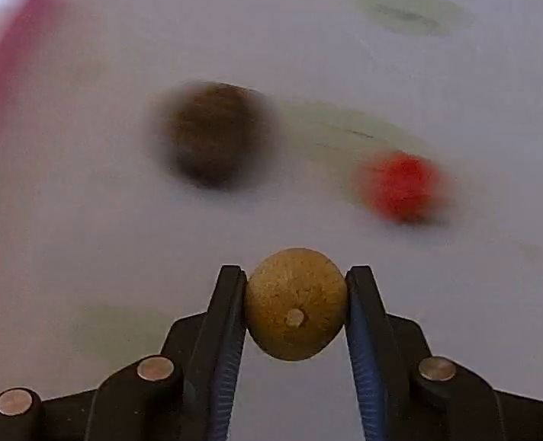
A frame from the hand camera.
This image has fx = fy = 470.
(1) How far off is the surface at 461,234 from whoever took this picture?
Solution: 18.1 cm from the camera.
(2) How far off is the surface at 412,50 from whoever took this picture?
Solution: 22.0 cm from the camera.
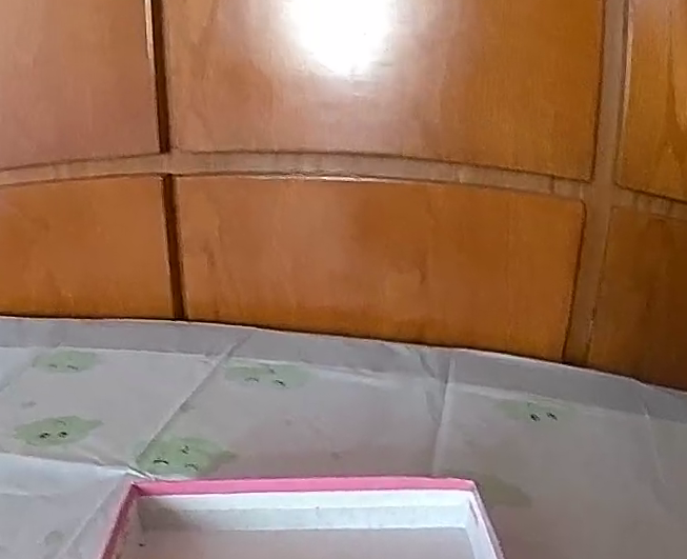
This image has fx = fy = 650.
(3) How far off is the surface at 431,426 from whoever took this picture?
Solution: 43.7 cm from the camera.
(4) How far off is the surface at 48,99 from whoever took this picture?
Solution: 59.2 cm from the camera.
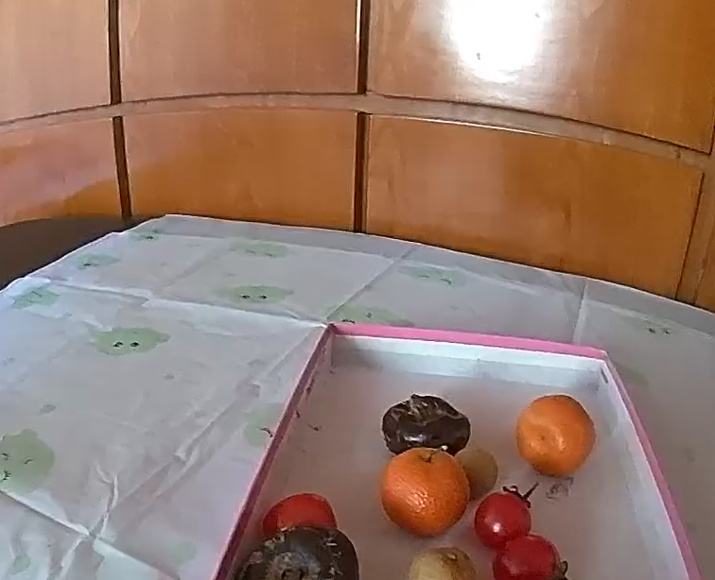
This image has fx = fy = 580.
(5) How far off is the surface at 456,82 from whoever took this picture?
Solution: 59.6 cm from the camera.
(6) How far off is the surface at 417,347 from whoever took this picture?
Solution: 37.7 cm from the camera.
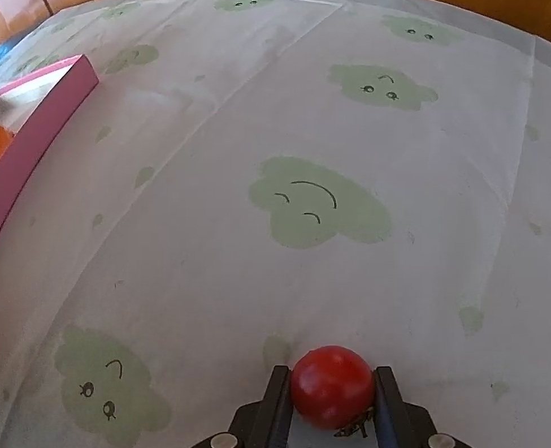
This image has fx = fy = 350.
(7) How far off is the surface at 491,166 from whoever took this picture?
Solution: 15.4 cm from the camera.
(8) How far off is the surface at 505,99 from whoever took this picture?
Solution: 18.1 cm from the camera.
